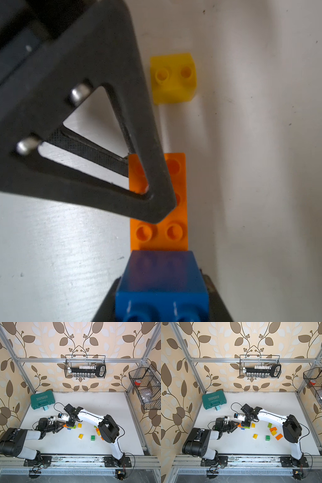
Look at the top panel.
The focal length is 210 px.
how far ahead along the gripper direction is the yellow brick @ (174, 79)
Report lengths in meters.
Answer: Something like 0.097 meters.
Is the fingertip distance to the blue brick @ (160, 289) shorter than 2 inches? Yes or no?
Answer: Yes.
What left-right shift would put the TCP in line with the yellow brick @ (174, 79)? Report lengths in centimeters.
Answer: I'd say 1.3 centimeters right.
